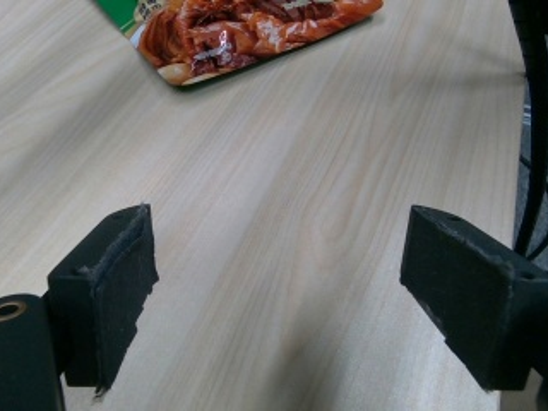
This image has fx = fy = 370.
Ranking the red snack packet @ (252, 29) and the spot at (353, 261) by depth, the farther comes out as the red snack packet @ (252, 29).
Of the spot at (202, 185) and the spot at (254, 314), the camera is closer to the spot at (254, 314).
Judging by eye, the spot at (440, 119) is 20.7 centimetres from the camera.
From the viewpoint of this photo, the spot at (235, 244) is 15.9 centimetres away.
As the crow flies, the red snack packet @ (252, 29) to the spot at (440, 119) is 12.6 centimetres.
The spot at (480, 233) is at a depth of 8.6 centimetres.
The spot at (271, 175) sits 18.1 centimetres from the camera.
The distance of the spot at (254, 314) from the spot at (353, 261) is about 4.7 centimetres.
